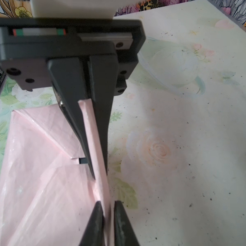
What's the left/right, up/down, in/out move that gets the jaws onto the thin upright ridge at (94, 145) (centimetres)? Reply in plain English.

Estimate: 0.7 cm to the left, 4.0 cm up and 1.3 cm forward.

